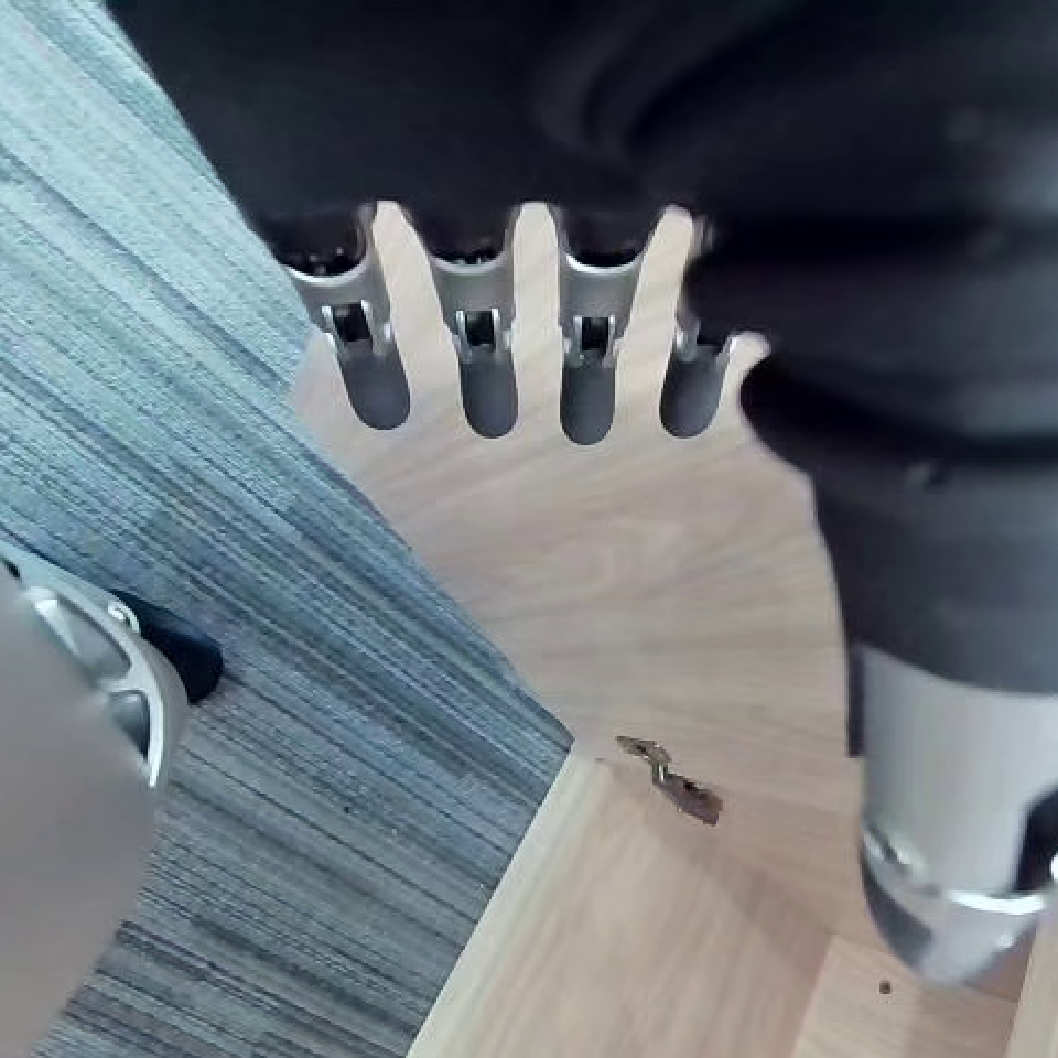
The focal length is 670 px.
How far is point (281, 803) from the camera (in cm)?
55.7
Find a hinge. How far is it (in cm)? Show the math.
Location: (668, 785)
Edge pixels: (622, 736), (717, 819)
Span in the image = √((717 - 622)² + (819 - 736)²) = 126 px
Actual span ≈ 10.4 cm
Distance = focal length × actual span / span in the image = 670 × 10.4 / 126 = 55.3 cm
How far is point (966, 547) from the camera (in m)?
0.05
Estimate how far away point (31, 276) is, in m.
0.52
